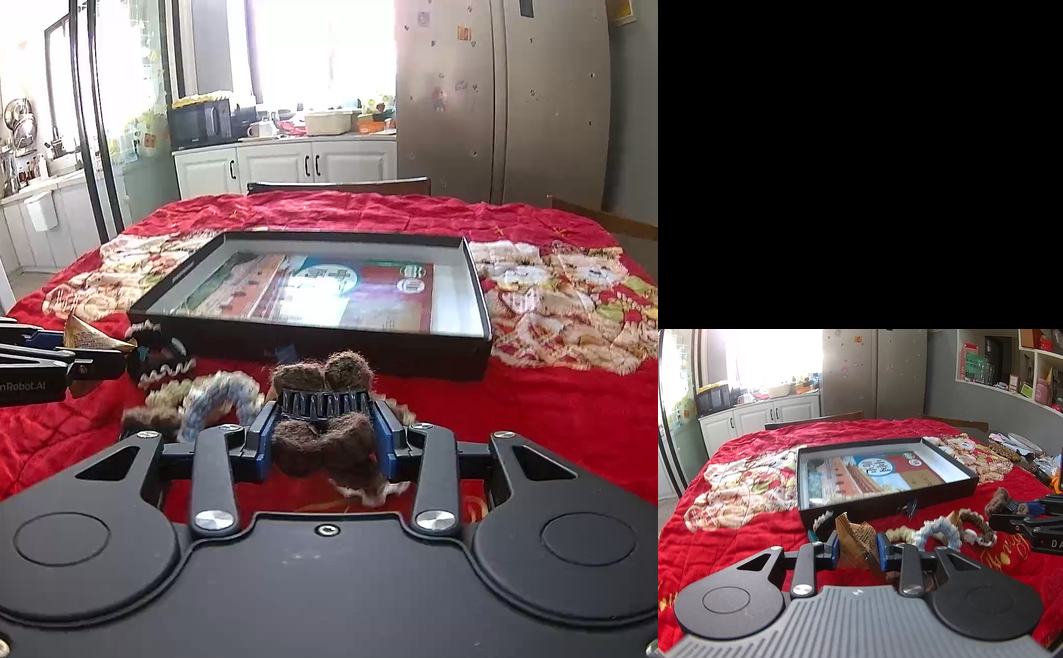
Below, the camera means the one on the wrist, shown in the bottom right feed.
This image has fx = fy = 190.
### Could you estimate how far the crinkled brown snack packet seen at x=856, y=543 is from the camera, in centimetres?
13.1 cm

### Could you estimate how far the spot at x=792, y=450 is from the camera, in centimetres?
48.9 cm

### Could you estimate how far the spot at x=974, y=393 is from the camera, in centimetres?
102.1 cm

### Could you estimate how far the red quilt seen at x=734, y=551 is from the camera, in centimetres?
21.3 cm

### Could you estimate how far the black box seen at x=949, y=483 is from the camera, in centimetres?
28.2 cm

